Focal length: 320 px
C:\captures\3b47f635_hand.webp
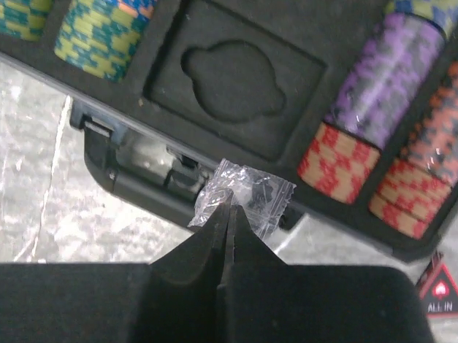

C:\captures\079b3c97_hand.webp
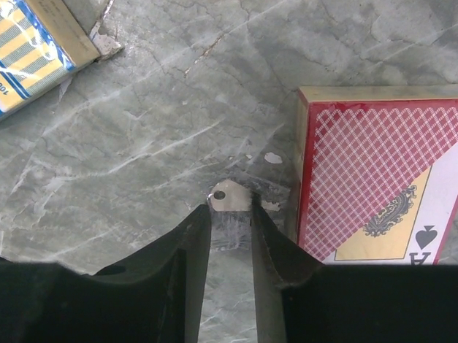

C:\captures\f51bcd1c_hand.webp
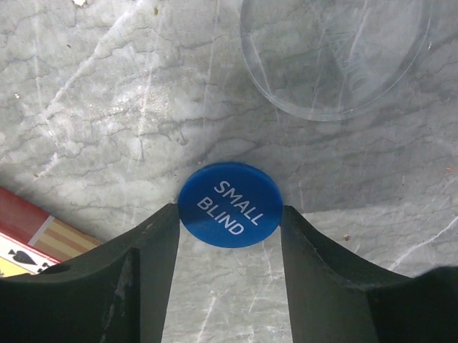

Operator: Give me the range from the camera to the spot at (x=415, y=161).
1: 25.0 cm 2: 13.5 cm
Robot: 2
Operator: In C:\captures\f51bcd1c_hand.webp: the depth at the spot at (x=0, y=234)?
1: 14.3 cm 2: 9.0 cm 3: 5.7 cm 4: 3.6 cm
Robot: 1
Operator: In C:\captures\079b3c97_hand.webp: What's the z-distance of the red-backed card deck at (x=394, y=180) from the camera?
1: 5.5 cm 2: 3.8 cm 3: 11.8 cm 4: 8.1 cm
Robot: 3
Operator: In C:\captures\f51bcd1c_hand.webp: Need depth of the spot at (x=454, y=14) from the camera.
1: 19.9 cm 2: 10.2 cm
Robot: 2
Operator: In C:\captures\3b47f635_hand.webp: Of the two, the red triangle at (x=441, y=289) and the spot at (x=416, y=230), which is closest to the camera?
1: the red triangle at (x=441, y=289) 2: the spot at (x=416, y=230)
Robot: 2
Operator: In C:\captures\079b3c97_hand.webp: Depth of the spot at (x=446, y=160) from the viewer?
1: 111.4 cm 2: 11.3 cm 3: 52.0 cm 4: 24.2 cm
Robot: 2
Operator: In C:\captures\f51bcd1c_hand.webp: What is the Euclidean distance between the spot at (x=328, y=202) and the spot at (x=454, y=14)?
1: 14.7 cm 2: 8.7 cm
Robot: 2
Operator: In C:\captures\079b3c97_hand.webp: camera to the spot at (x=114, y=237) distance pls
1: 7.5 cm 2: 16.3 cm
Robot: 2
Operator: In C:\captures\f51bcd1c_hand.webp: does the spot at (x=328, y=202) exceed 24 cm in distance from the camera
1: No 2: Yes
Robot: 1
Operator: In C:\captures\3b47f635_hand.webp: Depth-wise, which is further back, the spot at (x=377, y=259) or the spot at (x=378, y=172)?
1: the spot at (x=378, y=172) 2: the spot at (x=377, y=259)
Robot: 2
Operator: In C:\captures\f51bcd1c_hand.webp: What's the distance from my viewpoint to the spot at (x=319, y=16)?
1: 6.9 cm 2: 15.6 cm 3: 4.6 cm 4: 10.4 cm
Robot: 4
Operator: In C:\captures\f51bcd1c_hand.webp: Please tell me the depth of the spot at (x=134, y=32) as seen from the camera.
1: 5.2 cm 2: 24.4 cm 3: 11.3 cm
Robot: 3
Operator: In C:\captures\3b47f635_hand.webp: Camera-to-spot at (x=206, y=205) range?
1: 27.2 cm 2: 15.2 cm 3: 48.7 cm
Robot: 2
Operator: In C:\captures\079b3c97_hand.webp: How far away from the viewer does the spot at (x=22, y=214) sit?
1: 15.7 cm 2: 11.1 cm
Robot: 1
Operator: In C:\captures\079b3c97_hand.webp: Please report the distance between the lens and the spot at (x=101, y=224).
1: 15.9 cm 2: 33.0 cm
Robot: 1
